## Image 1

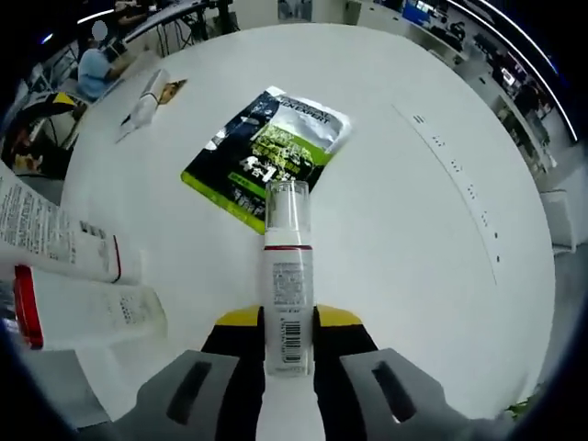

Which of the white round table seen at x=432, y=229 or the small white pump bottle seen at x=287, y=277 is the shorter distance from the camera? small white pump bottle
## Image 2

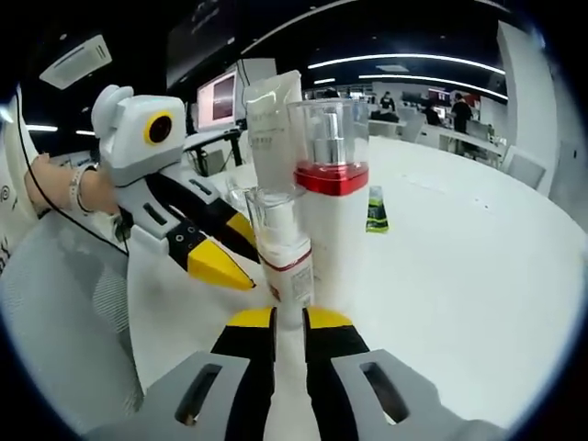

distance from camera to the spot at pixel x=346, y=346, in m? 0.065
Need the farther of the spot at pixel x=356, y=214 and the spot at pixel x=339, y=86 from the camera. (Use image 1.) spot at pixel x=339, y=86
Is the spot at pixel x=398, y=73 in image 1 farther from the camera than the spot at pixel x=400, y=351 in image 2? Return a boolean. True
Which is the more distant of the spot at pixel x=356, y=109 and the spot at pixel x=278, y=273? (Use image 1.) spot at pixel x=356, y=109
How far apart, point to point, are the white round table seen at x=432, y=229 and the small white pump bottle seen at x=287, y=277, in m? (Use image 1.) 0.153
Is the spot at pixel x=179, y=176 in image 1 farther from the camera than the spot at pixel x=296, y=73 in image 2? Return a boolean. True
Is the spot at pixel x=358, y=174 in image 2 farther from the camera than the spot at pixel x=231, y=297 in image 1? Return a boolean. False
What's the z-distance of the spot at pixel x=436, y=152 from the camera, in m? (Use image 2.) 0.657
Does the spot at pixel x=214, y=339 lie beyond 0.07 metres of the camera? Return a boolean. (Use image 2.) True
